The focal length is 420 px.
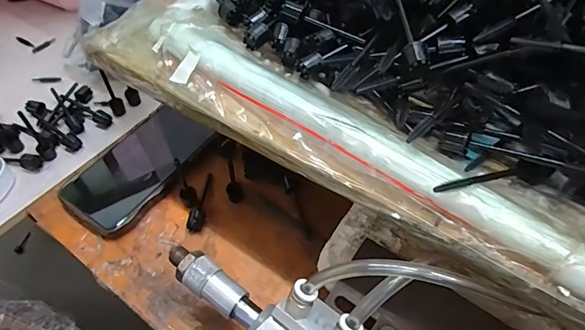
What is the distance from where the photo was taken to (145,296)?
0.339m

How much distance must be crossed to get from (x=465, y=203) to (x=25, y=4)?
63.7 centimetres

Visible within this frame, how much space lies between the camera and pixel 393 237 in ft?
1.042

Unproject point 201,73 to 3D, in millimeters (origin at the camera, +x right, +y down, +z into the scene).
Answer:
(-63, -63, 288)

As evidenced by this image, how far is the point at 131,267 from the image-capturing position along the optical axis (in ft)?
1.163

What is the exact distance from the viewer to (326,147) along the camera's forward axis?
0.248 metres

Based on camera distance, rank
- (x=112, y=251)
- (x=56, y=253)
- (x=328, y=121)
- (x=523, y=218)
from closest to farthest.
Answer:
1. (x=523, y=218)
2. (x=328, y=121)
3. (x=112, y=251)
4. (x=56, y=253)

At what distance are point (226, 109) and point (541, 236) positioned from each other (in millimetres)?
194

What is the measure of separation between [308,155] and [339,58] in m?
0.073

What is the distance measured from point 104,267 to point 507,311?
31.6 centimetres

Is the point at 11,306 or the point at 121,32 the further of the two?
the point at 11,306

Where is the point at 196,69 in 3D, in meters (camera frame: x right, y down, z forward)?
(-0.067, -0.067, 0.289)

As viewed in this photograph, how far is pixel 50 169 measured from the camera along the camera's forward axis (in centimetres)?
41.6

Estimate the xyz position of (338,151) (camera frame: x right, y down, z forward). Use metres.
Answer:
(0.027, -0.008, 0.244)

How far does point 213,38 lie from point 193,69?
0.097 ft

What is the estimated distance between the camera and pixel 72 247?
0.362m

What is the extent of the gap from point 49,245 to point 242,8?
1114 millimetres

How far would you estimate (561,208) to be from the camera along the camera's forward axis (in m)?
0.229

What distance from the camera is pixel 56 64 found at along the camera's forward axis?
0.501m

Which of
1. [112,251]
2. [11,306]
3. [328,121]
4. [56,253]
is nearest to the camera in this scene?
[328,121]

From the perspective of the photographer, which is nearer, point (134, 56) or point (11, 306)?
point (134, 56)

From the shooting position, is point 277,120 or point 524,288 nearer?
point 524,288

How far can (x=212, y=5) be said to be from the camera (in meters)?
0.325
